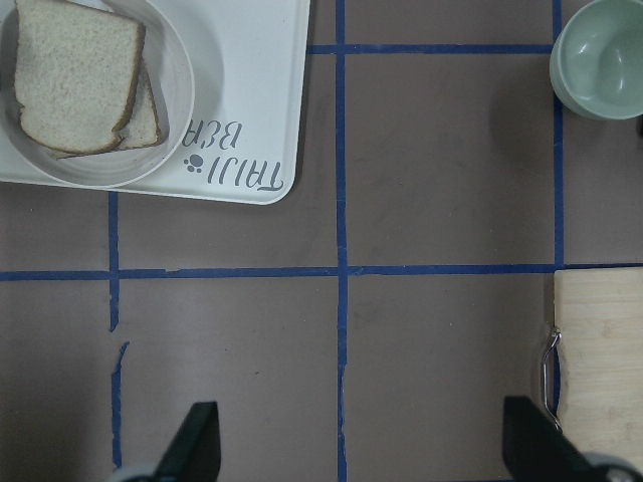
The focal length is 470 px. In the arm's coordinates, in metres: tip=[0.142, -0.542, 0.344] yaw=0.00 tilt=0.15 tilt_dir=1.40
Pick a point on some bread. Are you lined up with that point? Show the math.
Bread: pixel (78, 52)
Going straight down, the gripper lands at: (328, 307)
Error right in the picture ≈ -0.234 m
Error up in the picture ≈ 0.256 m
Picture right, in the arm's axes = (cos(yaw), sin(yaw)) = (cos(0.00), sin(0.00)) = (1.000, 0.000)
Picture up, in the arm's axes = (-sin(yaw), cos(yaw)) = (0.000, 1.000)
Move = error right * picture right + error up * picture up = -0.234 * (1.000, 0.000) + 0.256 * (0.000, 1.000) = (-0.234, 0.256) m
Target = tip + move = (0.142, -0.542) + (-0.234, 0.256) = (-0.092, -0.286) m
Distance to move = sqrt((-0.234)^2 + 0.256^2) = 0.347 m
Lined up (within 0.02 m)? 0.347 >= 0.02, so no
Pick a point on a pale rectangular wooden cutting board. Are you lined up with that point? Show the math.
Pale rectangular wooden cutting board: pixel (599, 301)
Going straight down, the gripper lands at: (328, 307)
Error right in the picture ≈ 0.287 m
Error up in the picture ≈ 0.000 m
Picture right, in the arm's axes = (cos(yaw), sin(yaw)) = (cos(0.00), sin(0.00)) = (1.000, 0.000)
Picture up, in the arm's axes = (-sin(yaw), cos(yaw)) = (0.000, 1.000)
Move = error right * picture right + error up * picture up = 0.287 * (1.000, 0.000) + 0.000 * (0.000, 1.000) = (0.287, 0.000) m
Target = tip + move = (0.142, -0.542) + (0.287, 0.000) = (0.429, -0.542) m
Distance to move = sqrt(0.287^2 + 0.000^2) = 0.287 m
Lined up (within 0.02 m)? 0.287 >= 0.02, so no
